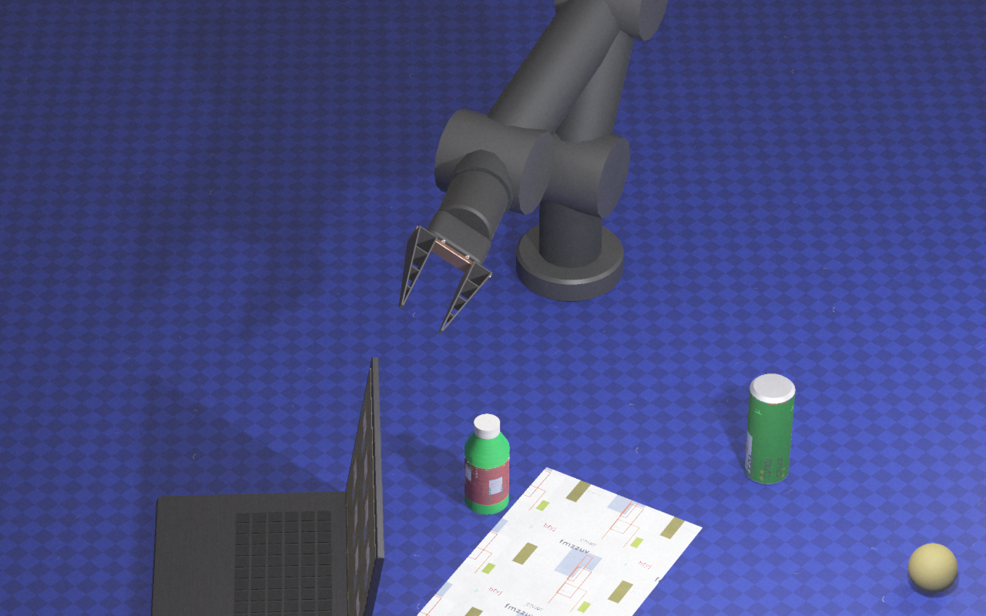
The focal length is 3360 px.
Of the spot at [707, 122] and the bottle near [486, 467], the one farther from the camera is the spot at [707, 122].
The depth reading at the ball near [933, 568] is 3.81 m.
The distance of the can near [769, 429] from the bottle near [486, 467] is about 0.34 m.
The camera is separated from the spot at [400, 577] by 3.87 m.
